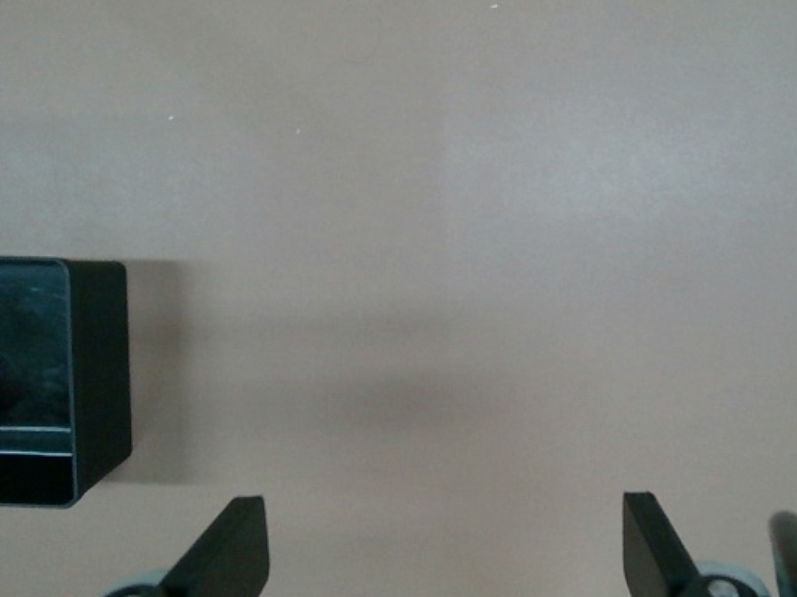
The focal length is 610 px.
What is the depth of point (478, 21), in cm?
61.4
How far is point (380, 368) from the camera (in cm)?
65.2
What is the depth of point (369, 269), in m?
0.643
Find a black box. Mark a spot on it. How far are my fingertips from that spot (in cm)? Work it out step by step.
Where the fingertips would meet: at (445, 503), depth ≈ 16.4 cm
Black box: at (55, 368), depth ≈ 65.6 cm
Ahead = object depth - fingertip depth = 65.6 - 16.4 = 49.2 cm
Right of the fingertips ≈ -46.0 cm
Down from the fingertips ≈ 3.3 cm
Straight-line distance = √(ahead² + right² + down²) = √(49.2² + (-46.0)² + 3.3²) = 67.4 cm
